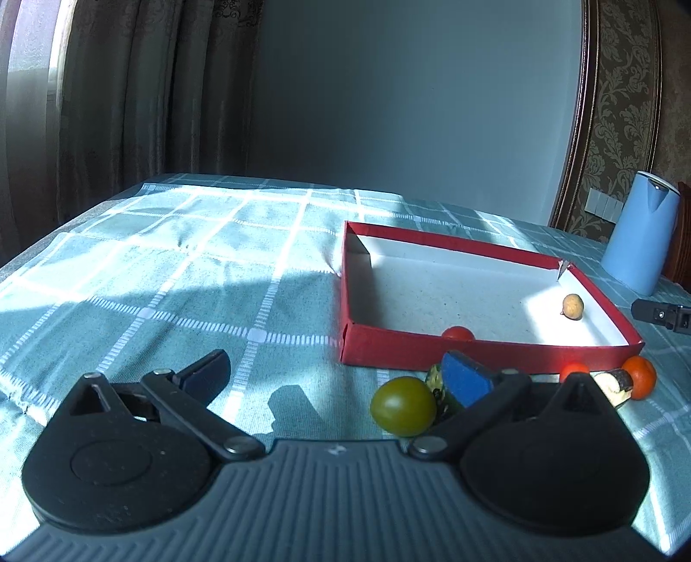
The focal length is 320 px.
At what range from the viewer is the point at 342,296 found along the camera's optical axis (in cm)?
22.6

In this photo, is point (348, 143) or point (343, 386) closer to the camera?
point (343, 386)

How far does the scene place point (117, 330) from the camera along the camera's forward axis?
193 mm

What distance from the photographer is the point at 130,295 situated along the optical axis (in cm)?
23.0

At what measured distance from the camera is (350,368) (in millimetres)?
204

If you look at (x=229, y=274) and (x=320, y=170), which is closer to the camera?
(x=229, y=274)

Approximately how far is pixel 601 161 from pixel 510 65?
474 mm

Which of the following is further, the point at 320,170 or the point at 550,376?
the point at 320,170

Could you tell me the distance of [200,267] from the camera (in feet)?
0.94

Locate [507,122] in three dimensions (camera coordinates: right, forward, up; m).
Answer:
(0.611, 0.949, 0.542)

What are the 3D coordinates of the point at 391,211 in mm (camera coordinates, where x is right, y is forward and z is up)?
(91, 526, 104)

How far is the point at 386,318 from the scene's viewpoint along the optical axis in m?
0.26

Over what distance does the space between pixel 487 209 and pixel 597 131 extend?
0.55m

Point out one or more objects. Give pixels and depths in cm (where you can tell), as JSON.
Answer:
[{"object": "round green tomato", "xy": [404, 405], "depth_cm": 15.2}, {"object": "red tray", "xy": [475, 352]}]

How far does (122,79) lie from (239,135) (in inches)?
25.29

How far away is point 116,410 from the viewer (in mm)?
64

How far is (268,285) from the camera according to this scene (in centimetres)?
28.0

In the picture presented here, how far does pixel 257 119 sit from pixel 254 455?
1.34 m
